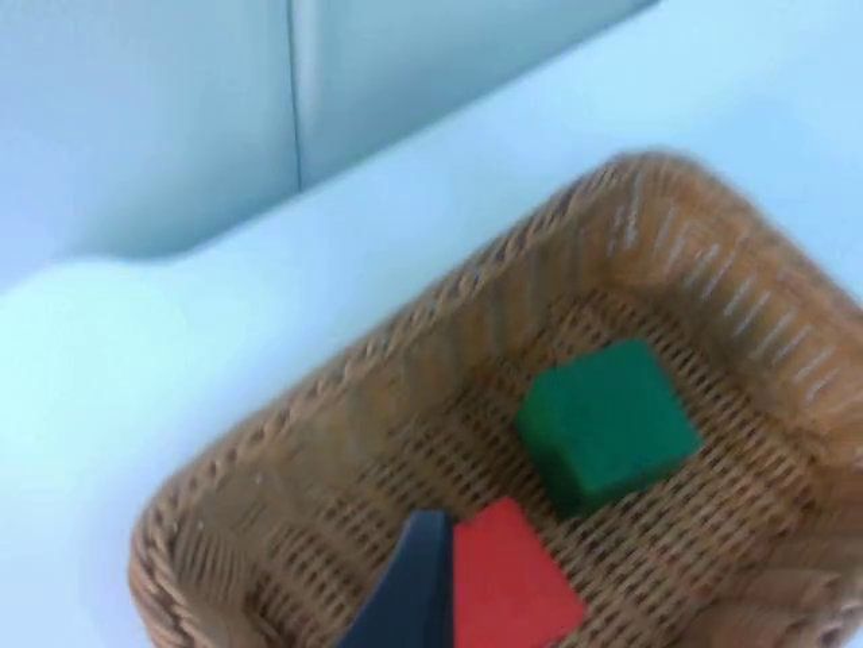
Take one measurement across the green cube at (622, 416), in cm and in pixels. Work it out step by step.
Actual size ~ 6.3 cm
Edge pixels: (533, 459), (673, 392)
Size in pixels = sqrt((673 - 533)**2 + (459 - 392)**2) = 155 px
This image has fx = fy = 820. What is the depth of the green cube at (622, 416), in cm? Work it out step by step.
Distance = focal length * actual size / size in pixels = 820 * 6.3 / 155 = 33.3 cm
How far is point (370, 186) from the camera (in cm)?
42.8
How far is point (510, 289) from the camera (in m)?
0.352
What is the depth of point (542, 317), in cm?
38.3
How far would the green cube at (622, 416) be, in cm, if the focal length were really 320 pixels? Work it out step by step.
Distance = focal length * actual size / size in pixels = 320 * 6.3 / 155 = 13.0 cm
